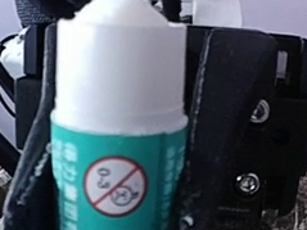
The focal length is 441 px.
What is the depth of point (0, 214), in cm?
131.2
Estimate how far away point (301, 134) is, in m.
0.135
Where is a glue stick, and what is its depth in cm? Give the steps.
Location: (111, 185)
Endpoints: (59, 203), (171, 203)
Apparent size = 171 − 59 = 112 px
Actual size ≈ 1.8 cm
Distance = focal length × actual size ÷ apparent size = 441 × 1.8 ÷ 112 = 7.1 cm
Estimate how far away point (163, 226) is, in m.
0.070
